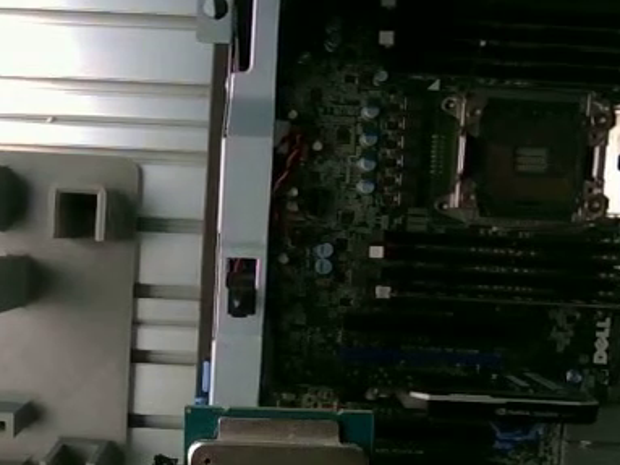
A straight line from the surface at 575,57 to the surface at 31,295 would be 0.339 meters long.
Out of the surface at 376,130 and the surface at 343,439, closest to the camera is the surface at 343,439.
The distance from the camera to the surface at 31,295 is 0.364 meters.
As for the surface at 332,157 and the surface at 272,428, the farther away is the surface at 332,157.
The surface at 575,57 is at a depth of 0.377 meters.
The distance separating the surface at 272,428 and the surface at 332,157 is roughly 0.231 meters.
The surface at 343,439 and the surface at 447,94 sit about 0.258 meters from each other.
